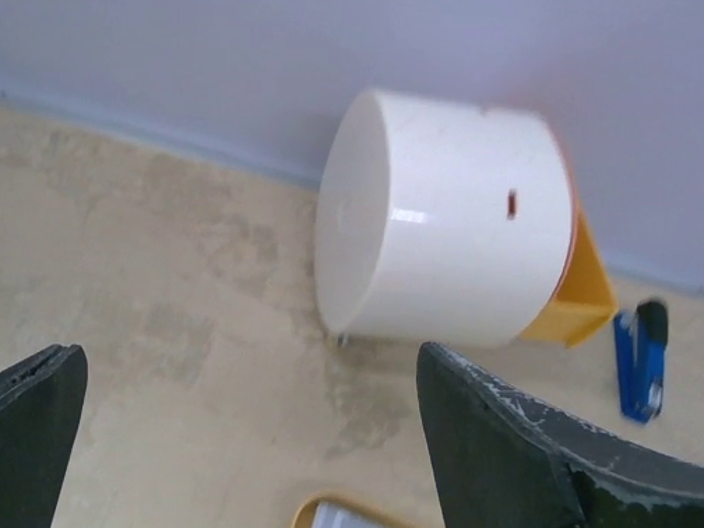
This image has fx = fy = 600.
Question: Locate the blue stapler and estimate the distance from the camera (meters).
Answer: 641,359, 0.71 m

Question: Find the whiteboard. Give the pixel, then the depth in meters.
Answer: I'd need a view that shows the whiteboard, and this one doesn't.

